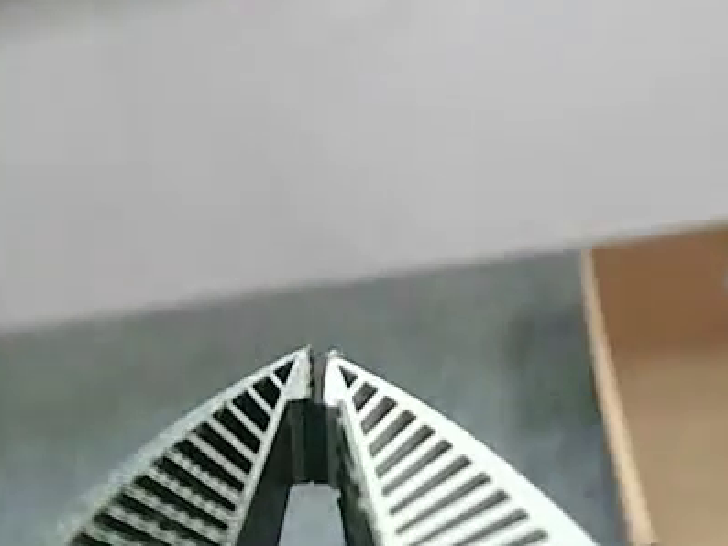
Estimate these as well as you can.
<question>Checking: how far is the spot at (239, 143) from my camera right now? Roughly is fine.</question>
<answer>515 mm</answer>
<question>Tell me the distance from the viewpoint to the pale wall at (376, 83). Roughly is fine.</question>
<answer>487 mm</answer>
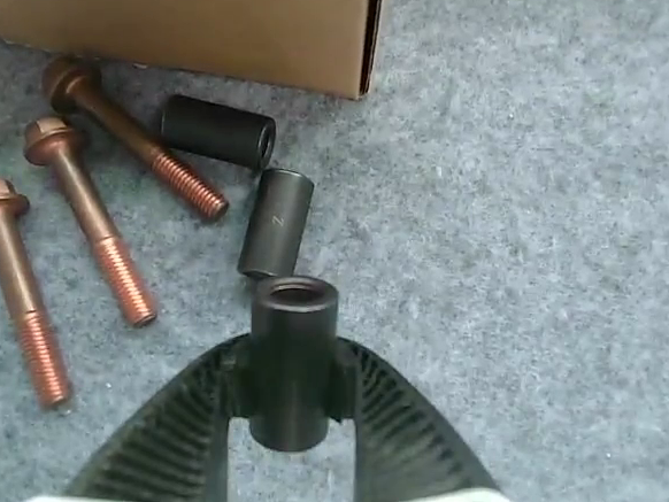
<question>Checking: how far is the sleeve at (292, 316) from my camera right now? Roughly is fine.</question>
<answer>105 mm</answer>
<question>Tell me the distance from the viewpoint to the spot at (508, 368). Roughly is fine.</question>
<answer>166 mm</answer>
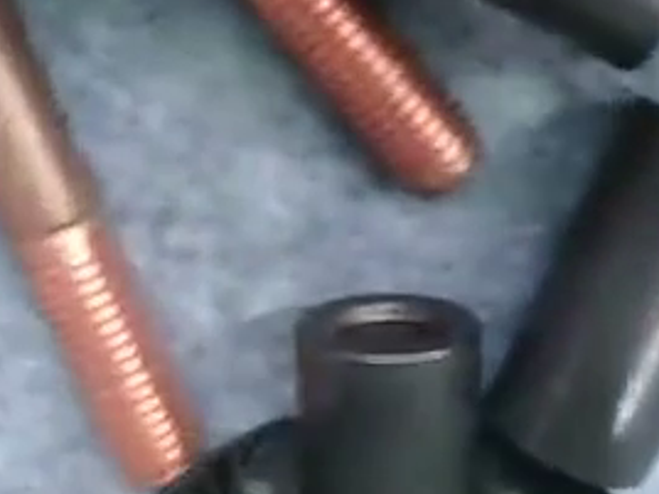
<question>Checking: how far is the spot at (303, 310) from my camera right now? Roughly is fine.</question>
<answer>116 mm</answer>
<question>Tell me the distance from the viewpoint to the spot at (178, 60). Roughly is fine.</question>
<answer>110 mm</answer>
